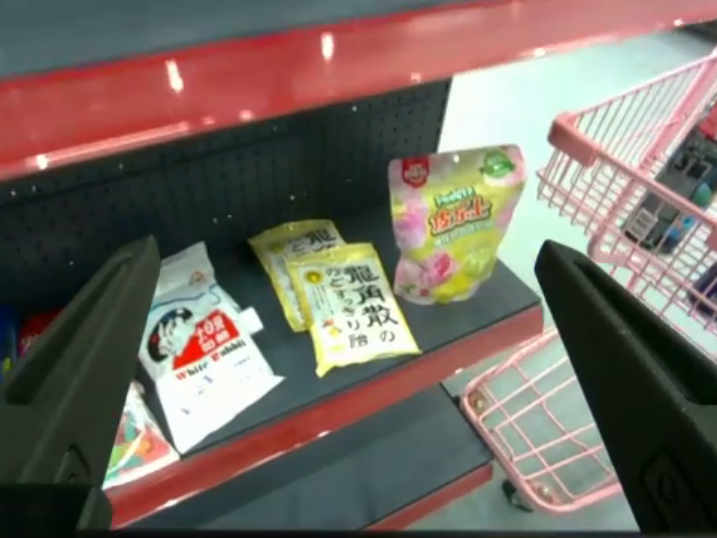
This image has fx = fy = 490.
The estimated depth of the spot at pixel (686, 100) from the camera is 76cm.
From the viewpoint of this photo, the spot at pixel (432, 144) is 80cm away.
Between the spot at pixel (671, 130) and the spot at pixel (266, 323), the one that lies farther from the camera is the spot at pixel (671, 130).
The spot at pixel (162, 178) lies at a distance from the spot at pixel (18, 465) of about 58cm.
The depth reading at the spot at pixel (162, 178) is 59cm.
